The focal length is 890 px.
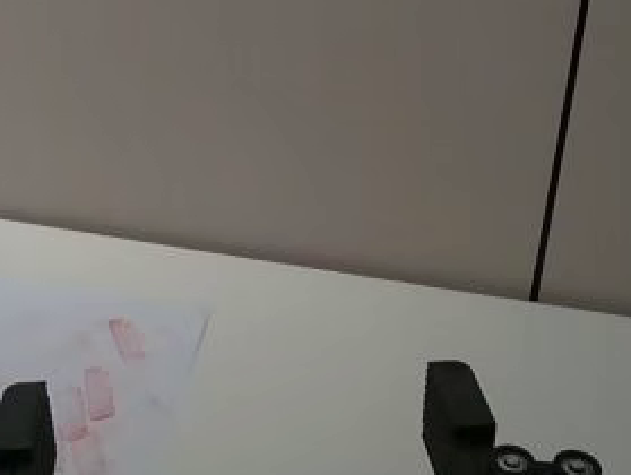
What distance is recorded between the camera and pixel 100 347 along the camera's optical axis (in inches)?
18.91

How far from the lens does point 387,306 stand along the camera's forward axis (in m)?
0.54

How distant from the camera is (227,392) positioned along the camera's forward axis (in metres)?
0.46

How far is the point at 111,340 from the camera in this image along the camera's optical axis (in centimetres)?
48.7

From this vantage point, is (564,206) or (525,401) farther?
(564,206)

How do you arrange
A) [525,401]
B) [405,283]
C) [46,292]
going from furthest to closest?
1. [405,283]
2. [46,292]
3. [525,401]

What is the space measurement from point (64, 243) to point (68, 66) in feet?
0.38

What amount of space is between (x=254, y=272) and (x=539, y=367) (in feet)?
0.57

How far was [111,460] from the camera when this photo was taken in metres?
0.41

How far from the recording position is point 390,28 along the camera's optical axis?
498 mm

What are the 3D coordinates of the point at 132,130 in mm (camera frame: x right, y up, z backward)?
(-115, 68, -550)

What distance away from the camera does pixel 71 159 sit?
565mm

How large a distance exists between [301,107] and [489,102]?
0.11 meters

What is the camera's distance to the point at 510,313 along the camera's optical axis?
1.784 ft

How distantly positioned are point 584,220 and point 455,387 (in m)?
0.39

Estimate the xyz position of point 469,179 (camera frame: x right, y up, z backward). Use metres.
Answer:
(0.088, 0.034, -0.533)

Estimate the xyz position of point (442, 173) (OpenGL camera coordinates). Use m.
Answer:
(0.073, 0.039, -0.534)

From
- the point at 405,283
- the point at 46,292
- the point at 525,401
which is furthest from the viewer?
the point at 405,283

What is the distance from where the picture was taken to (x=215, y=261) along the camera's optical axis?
22.29 inches

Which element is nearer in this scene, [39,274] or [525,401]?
[525,401]

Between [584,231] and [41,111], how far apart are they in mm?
339

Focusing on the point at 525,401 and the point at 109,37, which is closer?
the point at 525,401

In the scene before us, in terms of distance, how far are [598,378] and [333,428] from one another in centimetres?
15.1
